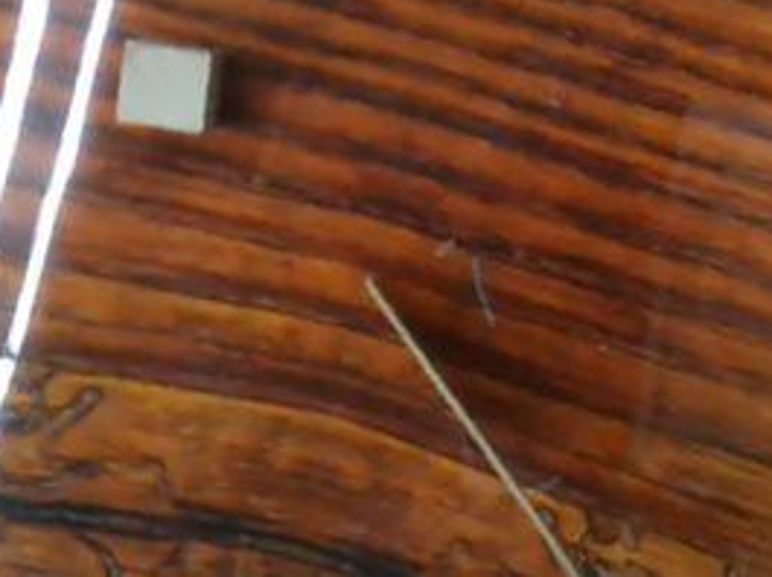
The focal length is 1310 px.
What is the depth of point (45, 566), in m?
0.523
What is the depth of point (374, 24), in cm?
49.2
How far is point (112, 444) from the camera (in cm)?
51.5
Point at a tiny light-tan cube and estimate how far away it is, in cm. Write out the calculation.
Position in the image: (167, 80)
Edge pixels: (120, 80), (215, 93)
Size in the image = sqrt((215 - 120)^2 + (93 - 80)^2) = 96 px
Physical size: about 3.4 cm
Distance = focal length * physical size / size in the image = 1310 * 3.4 / 96 = 46.4 cm
